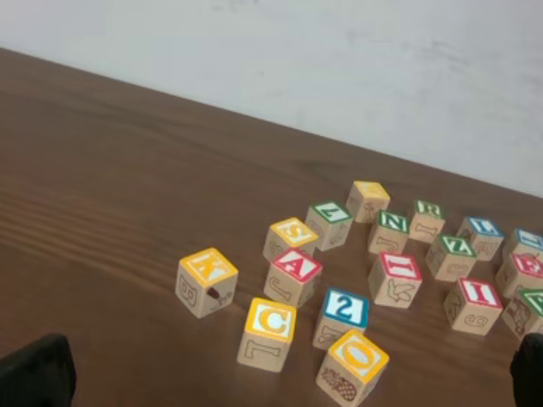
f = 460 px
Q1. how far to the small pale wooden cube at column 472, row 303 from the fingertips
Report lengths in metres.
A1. 0.288 m.

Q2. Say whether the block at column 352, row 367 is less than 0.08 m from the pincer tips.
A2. Nope.

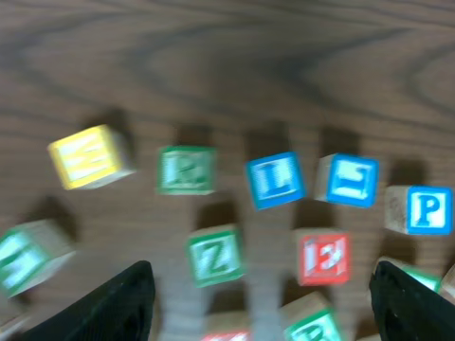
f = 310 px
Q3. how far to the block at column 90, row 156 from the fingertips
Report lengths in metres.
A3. 0.140 m.

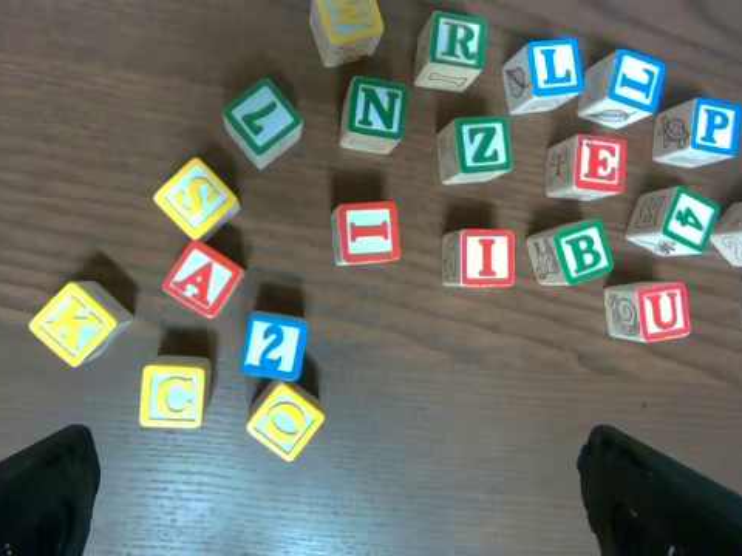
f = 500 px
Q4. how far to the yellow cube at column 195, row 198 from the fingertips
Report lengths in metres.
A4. 0.181 m.

